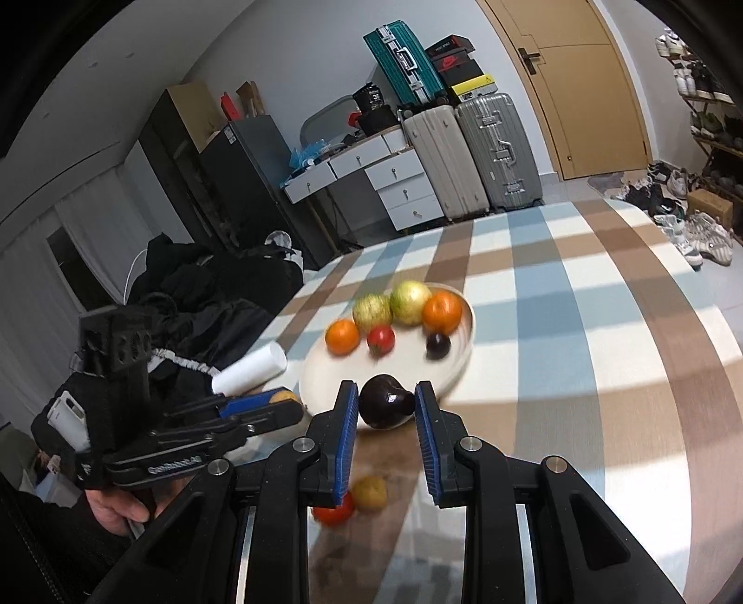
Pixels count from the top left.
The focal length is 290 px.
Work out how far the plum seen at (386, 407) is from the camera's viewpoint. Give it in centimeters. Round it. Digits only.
12

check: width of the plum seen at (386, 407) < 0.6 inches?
No.

